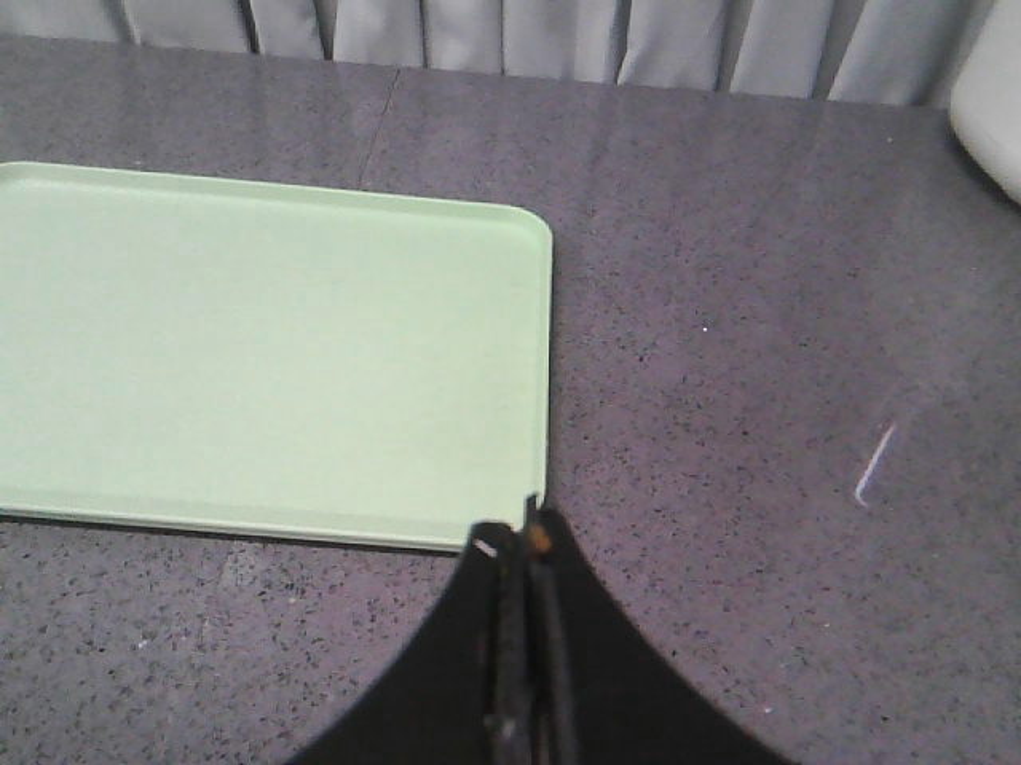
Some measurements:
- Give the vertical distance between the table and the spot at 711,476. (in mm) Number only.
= 0
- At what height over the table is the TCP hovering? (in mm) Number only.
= 188
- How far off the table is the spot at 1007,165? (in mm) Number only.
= 33
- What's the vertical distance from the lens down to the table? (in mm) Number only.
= 292
